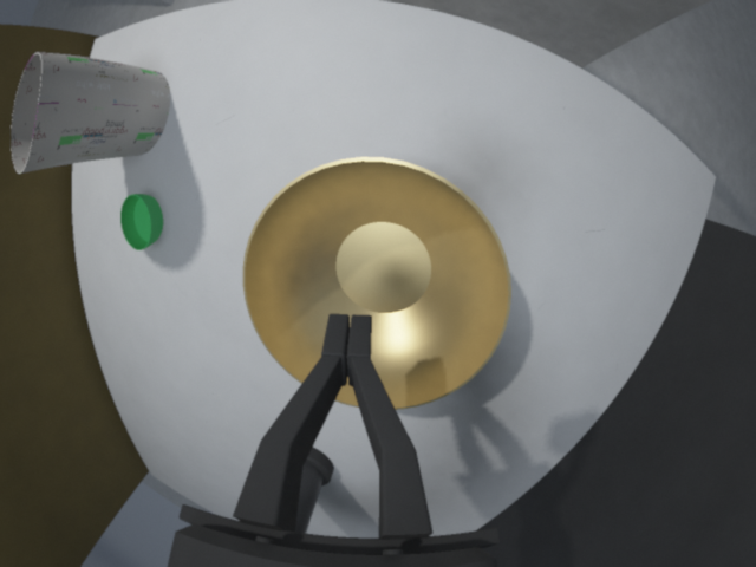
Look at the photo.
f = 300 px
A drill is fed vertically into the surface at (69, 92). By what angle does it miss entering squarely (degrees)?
90

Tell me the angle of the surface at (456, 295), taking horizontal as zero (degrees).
41

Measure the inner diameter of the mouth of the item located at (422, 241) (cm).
16

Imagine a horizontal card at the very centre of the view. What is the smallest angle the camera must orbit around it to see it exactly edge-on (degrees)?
67

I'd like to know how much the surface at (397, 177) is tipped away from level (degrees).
61

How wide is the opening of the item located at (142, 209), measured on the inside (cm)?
6

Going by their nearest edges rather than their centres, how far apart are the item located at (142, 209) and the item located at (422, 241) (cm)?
16

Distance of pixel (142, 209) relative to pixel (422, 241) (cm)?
30

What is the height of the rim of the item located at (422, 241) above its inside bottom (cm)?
7

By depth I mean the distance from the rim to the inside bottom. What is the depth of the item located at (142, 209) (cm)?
2

